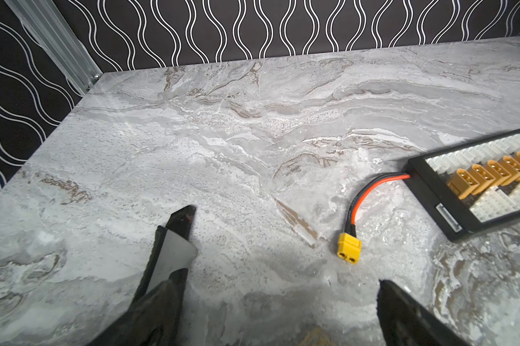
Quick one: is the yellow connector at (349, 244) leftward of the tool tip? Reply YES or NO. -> NO
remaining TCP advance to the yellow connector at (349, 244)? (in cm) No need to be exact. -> roughly 5 centimeters
